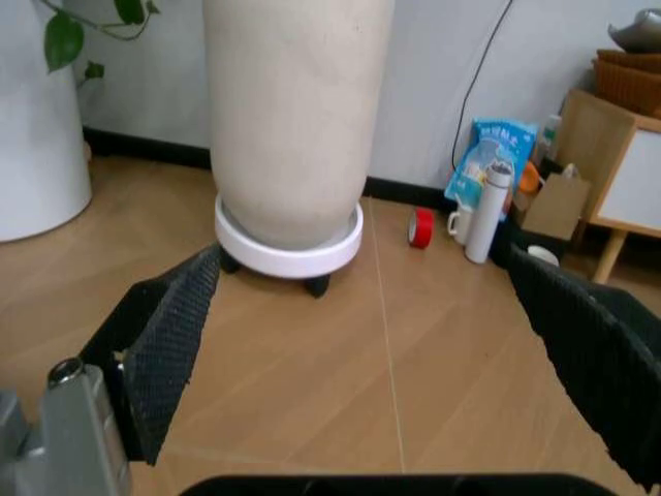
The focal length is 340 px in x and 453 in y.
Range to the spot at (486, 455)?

59.0 centimeters

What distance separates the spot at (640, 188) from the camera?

87.7 centimeters

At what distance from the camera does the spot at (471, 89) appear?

109.4 centimeters

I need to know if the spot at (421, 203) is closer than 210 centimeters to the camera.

yes

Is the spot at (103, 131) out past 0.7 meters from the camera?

yes

